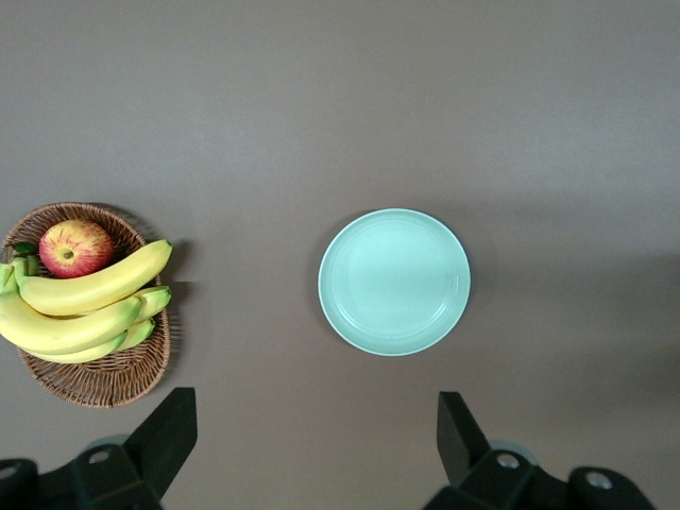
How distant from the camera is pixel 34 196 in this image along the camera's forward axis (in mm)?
535

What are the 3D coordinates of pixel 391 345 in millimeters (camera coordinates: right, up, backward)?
(66, -118, -565)

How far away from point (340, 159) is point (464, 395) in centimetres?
37.9

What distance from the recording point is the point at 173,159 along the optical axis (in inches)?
20.82

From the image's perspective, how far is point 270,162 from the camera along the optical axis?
0.532m

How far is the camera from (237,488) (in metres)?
0.624

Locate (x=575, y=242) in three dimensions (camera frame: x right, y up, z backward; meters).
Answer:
(0.316, 0.023, -0.557)

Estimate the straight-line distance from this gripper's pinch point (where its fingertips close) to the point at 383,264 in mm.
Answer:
397

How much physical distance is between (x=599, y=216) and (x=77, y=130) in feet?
2.277

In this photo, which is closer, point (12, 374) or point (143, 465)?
point (143, 465)

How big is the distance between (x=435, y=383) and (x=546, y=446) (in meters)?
0.202

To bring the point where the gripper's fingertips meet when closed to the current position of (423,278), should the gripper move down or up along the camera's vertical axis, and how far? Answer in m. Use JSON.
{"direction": "up", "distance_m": 0.036}

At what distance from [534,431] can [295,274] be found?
16.70 inches

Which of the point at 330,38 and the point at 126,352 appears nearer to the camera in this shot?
the point at 330,38

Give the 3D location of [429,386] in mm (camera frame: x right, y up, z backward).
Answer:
(125, -183, -593)

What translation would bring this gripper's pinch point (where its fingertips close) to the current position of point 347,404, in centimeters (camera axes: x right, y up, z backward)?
(1.7, -14.8, -43.4)

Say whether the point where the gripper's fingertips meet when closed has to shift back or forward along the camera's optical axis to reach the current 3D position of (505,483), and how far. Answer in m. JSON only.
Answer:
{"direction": "back", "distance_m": 0.069}

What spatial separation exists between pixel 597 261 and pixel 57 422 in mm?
804

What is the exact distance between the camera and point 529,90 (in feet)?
1.706

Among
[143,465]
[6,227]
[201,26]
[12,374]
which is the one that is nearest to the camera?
[143,465]

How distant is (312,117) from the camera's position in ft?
1.712

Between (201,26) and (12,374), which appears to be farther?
(12,374)

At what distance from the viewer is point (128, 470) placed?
0.099 meters

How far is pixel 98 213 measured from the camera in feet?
1.666

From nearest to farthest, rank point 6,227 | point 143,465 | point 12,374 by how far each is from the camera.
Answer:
1. point 143,465
2. point 6,227
3. point 12,374

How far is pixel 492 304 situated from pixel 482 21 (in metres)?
0.364

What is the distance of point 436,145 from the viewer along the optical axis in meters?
0.531
